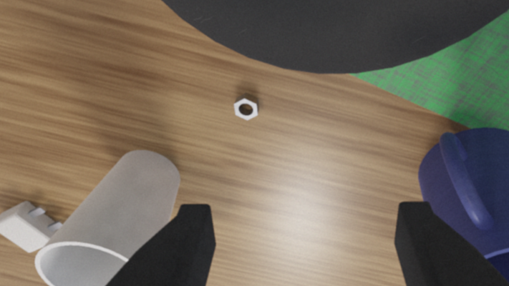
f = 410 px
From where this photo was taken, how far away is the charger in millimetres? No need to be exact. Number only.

377

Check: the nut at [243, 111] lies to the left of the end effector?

Yes.

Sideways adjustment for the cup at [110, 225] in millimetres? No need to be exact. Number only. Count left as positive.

123

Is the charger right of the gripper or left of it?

left

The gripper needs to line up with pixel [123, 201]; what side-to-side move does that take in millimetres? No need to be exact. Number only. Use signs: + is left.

123

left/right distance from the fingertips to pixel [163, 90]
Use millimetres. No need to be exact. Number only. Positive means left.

101

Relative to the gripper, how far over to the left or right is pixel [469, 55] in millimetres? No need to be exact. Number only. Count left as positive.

-108

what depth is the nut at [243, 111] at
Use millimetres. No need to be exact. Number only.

298

